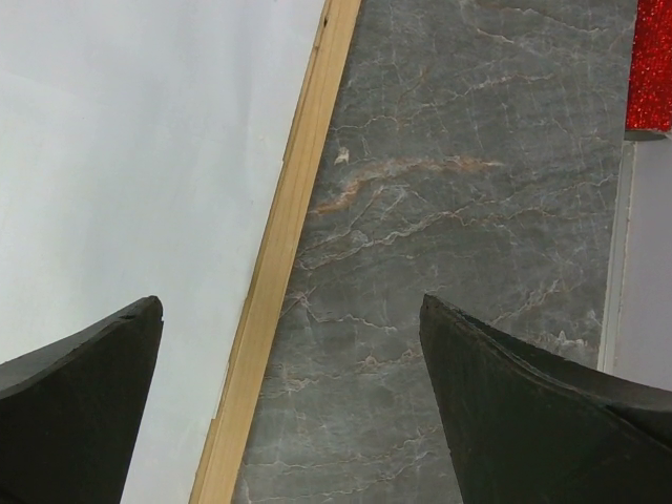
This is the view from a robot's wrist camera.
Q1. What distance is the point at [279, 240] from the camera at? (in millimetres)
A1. 238

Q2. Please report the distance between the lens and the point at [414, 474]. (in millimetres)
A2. 265

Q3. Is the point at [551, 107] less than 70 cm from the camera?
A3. yes

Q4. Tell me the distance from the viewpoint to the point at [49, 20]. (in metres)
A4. 0.222

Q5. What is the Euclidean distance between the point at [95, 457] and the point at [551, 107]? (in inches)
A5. 12.2

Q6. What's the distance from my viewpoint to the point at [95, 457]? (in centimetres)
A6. 9.6

